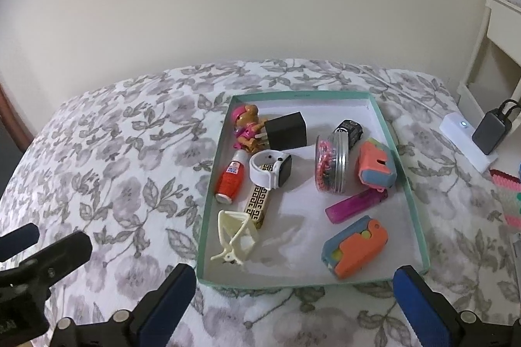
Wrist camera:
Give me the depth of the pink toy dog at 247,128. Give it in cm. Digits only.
32.1
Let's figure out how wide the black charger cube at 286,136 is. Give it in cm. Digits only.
5.1
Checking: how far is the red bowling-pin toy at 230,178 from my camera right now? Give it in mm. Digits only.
279
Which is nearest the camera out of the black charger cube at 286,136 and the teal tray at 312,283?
teal tray
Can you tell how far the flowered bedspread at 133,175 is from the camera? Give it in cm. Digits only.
32.0
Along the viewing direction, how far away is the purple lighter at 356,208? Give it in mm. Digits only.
265
